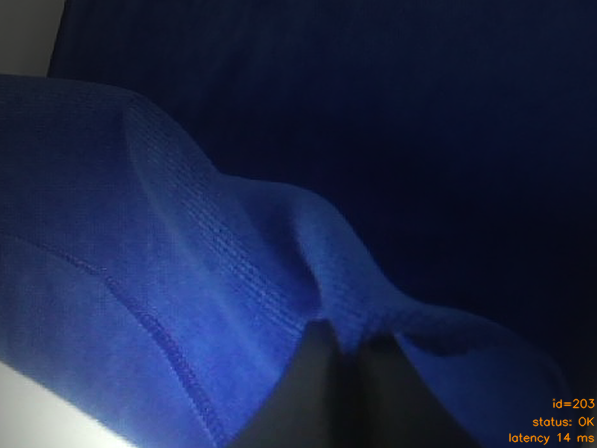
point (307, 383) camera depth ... 3.6 inches.
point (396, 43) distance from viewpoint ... 9.5 inches.
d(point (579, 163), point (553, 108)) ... 0.8 inches.
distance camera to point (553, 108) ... 8.4 inches.
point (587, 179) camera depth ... 8.2 inches.
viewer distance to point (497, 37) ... 8.7 inches.
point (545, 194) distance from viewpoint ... 8.4 inches.
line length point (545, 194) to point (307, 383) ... 5.9 inches.
